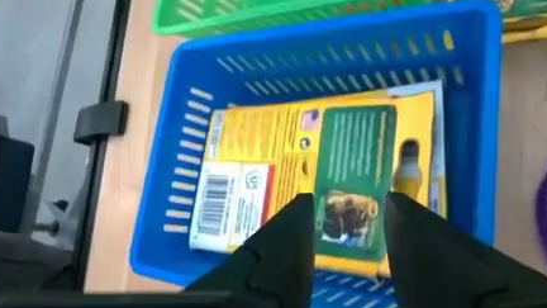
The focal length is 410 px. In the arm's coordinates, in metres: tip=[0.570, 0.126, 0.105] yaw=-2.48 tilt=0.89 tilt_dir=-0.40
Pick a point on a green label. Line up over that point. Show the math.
Green label: at (324, 162)
Where the gripper would land: (435, 245)
Error right in the image ≈ -0.032 m
Error up in the image ≈ 0.031 m
Image right, in the arm's axes = (cos(yaw), sin(yaw)) = (cos(-2.48), sin(-2.48)) = (-0.789, -0.614)
Image up, in the arm's axes = (-sin(yaw), cos(yaw)) = (0.614, -0.789)
Move = error right * image right + error up * image up = -0.032 * (-0.789, -0.614) + 0.031 * (0.614, -0.789) = (0.044, -0.005) m
Goal = tip + move = (0.570, 0.126) + (0.044, -0.005) = (0.614, 0.121) m
Distance to move = sqrt(0.044^2 + (-0.005)^2) = 0.044 m
Lined up already (within 0.02 m)? 0.044 >= 0.02, so no
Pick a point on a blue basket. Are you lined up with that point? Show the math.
Blue basket: at (466, 36)
Where the gripper would land: (435, 245)
Error right in the image ≈ 0.032 m
Error up in the image ≈ 0.066 m
Image right, in the arm's axes = (cos(yaw), sin(yaw)) = (cos(-2.48), sin(-2.48)) = (-0.789, -0.614)
Image up, in the arm's axes = (-sin(yaw), cos(yaw)) = (0.614, -0.789)
Move = error right * image right + error up * image up = 0.032 * (-0.789, -0.614) + 0.066 * (0.614, -0.789) = (0.015, -0.072) m
Goal = tip + move = (0.570, 0.126) + (0.015, -0.072) = (0.585, 0.054) m
Distance to move = sqrt(0.015^2 + (-0.072)^2) = 0.074 m
Lined up (within 0.02 m)? 0.074 >= 0.02, so no
